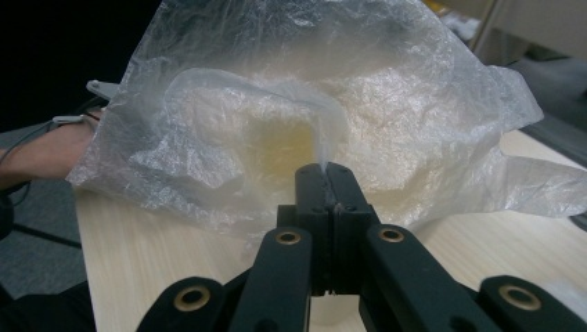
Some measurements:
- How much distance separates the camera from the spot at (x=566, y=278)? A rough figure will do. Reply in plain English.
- Looks like 31 centimeters.
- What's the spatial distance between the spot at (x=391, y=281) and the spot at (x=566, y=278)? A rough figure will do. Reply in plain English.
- I get 37 centimeters.
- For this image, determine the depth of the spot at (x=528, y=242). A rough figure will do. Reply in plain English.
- It's 33 centimeters away.
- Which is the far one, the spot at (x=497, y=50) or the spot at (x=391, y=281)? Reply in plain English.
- Probably the spot at (x=497, y=50).
